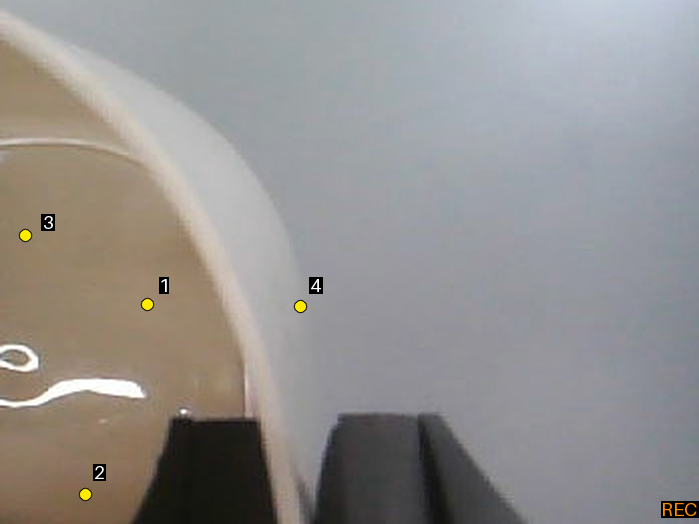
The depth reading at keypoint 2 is eighteen centimetres.
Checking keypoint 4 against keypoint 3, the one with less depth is keypoint 3.
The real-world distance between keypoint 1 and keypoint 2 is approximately four centimetres.
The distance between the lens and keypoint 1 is eighteen centimetres.
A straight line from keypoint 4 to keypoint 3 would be ten centimetres long.
